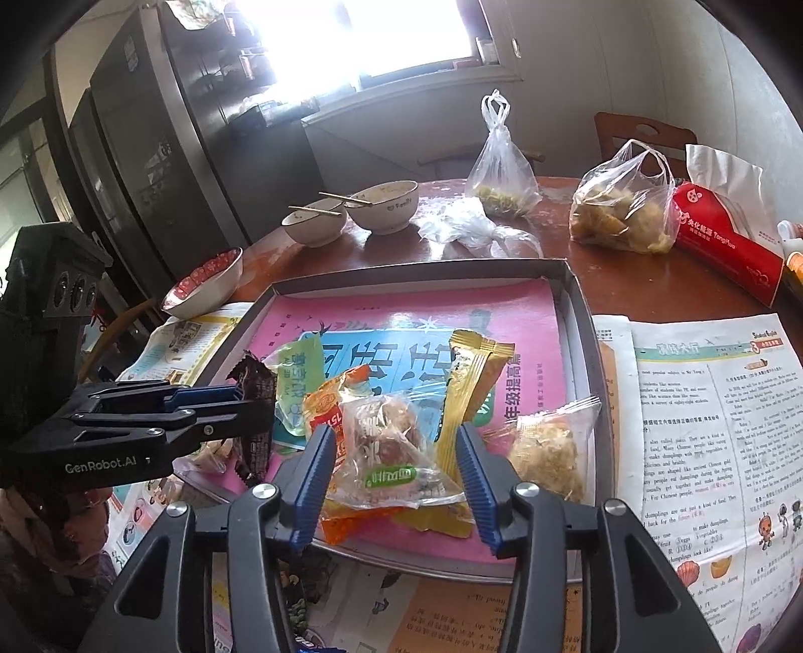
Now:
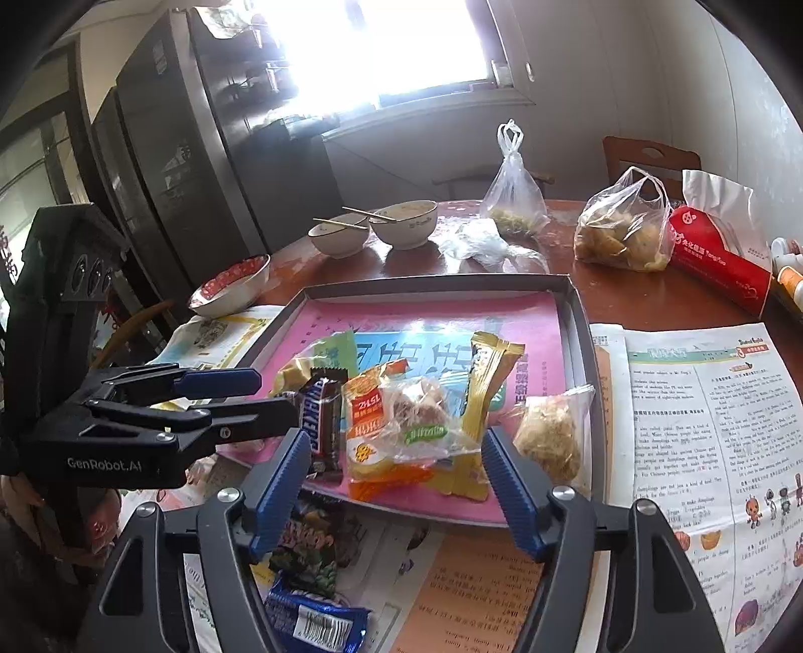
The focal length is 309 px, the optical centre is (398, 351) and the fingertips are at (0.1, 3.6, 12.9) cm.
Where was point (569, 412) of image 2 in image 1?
[571, 436]
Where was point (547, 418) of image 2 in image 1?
[542, 446]
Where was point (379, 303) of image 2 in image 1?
[353, 296]
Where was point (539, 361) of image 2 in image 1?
[533, 363]
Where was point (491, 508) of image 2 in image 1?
[474, 547]
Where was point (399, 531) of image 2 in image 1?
[372, 567]
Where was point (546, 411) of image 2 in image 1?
[541, 436]
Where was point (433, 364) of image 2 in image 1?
[410, 369]
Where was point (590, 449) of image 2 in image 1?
[594, 476]
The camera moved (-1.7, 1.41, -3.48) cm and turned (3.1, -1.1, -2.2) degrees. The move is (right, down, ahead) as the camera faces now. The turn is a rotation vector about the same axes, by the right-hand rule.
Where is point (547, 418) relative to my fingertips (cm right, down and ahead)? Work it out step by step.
Same point in image 1: (542, 446)
Lens distortion: noticeable, but triangulation still works here
Corrected for the turn = (542, 446) rotated by (-3.1, 1.1, 2.2) degrees = (548, 471)
Shift in y = 471 − 418 = 53 px
Pixels from centre = 471 − 351 = 120 px
Depth = (focal length × move down − pixels from centre × move ahead) ÷ shift = (309 × 1.41 − 120 × (-3.48)) ÷ 53 = (435.69 − (-417.6)) ÷ 53 = 853.29 ÷ 53 = 16.1 cm
Right of the camera ≈ 8.6 cm
Down from the camera ≈ 3.9 cm
From the fingertips = (right, down, depth) − fingertips = (8.6, 3.9, 16.1) − (0.1, 3.6, 12.9) = (8.5, 0.3, 3.2) cm
Between the fingers? no
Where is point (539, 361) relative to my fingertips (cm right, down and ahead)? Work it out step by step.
Same point in image 1: (533, 363)
Lens distortion: small
Corrected for the turn = (533, 363) rotated by (-3.1, 1.1, 2.2) degrees = (540, 385)
Shift in y = 385 − 361 = 24 px
Pixels from centre = 385 − 351 = 34 px
Depth = (focal length × move down − pixels from centre × move ahead) ÷ shift = (309 × 1.41 − 34 × (-3.48)) ÷ 24 = (435.69 − (-118.32)) ÷ 24 = 554.01 ÷ 24 = 23.1 cm
Right of the camera ≈ 11.4 cm
Down from the camera ≈ 0.9 cm
From the fingertips = (right, down, depth) − fingertips = (11.4, 0.9, 23.1) − (0.1, 3.6, 12.9) = (11.3, -2.7, 10.2) cm
Between the fingers? no
